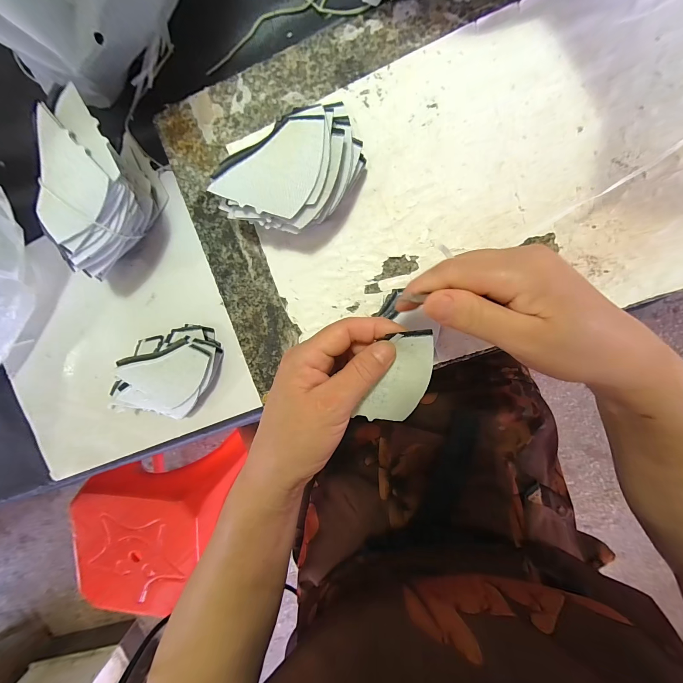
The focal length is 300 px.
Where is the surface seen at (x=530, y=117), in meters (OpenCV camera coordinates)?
(0.151, -0.179, 0.242)

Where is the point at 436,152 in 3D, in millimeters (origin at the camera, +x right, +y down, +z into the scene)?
(80, -158, 253)

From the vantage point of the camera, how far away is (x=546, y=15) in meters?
0.231

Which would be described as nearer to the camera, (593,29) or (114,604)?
(593,29)

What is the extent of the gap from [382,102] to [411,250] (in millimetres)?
123

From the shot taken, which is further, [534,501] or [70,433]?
[70,433]

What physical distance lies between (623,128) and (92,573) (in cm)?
115.2

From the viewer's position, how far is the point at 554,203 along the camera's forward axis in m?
0.248

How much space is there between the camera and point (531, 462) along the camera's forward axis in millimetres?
395

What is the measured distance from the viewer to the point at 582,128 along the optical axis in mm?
240

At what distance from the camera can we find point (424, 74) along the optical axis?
246 mm

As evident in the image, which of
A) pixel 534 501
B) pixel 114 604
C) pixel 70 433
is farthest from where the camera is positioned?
pixel 114 604

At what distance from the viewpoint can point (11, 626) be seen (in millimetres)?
1404

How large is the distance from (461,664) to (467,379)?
0.298m

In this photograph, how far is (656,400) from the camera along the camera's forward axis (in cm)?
17.2

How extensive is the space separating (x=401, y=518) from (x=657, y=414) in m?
0.233

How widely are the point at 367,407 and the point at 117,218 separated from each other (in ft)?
0.859

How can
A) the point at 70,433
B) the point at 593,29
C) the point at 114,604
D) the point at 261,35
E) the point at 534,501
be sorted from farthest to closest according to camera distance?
the point at 114,604 → the point at 70,433 → the point at 534,501 → the point at 261,35 → the point at 593,29

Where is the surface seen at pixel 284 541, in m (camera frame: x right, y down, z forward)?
(-0.043, 0.152, 0.230)

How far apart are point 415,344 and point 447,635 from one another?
0.164m

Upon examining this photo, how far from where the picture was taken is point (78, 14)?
0.214 meters

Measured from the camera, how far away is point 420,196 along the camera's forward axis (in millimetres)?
258

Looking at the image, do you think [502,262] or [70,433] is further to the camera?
[70,433]
